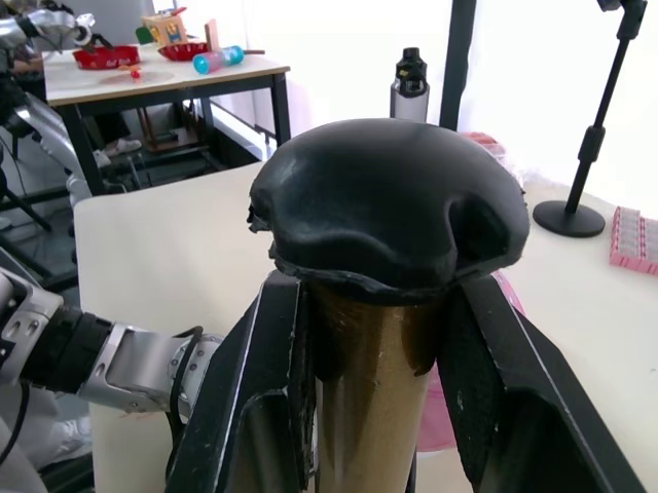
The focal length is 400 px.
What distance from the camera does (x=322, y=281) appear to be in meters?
0.062

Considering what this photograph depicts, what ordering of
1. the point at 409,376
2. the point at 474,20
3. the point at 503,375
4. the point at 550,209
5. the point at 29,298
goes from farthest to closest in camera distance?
the point at 474,20, the point at 550,209, the point at 29,298, the point at 409,376, the point at 503,375

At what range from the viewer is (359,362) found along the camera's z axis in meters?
0.077

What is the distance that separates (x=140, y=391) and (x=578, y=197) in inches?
24.65

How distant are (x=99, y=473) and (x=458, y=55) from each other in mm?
1059

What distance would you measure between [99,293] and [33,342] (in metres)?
0.252

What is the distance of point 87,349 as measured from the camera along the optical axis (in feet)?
0.969

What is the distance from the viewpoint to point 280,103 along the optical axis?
61.24 inches

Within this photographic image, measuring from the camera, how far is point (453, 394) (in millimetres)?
76

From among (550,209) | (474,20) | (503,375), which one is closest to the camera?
(503,375)

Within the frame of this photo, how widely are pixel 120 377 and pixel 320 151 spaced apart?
306mm

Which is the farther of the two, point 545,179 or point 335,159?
point 545,179

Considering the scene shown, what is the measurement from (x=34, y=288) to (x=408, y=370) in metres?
0.317

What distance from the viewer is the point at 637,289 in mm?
487

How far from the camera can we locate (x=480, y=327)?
0.216ft

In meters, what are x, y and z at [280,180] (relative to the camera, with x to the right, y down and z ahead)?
(-0.008, -0.010, 0.065)

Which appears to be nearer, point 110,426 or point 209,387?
point 209,387

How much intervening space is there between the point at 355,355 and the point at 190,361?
0.880 feet

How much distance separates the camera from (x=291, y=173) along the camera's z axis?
64mm

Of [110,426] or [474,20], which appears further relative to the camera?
[474,20]

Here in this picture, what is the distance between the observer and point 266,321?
6.9cm

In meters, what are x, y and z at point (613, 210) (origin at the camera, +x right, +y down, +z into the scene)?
(0.471, -0.057, 0.646)

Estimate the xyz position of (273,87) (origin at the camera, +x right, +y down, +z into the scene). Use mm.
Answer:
(-202, -601, 1529)
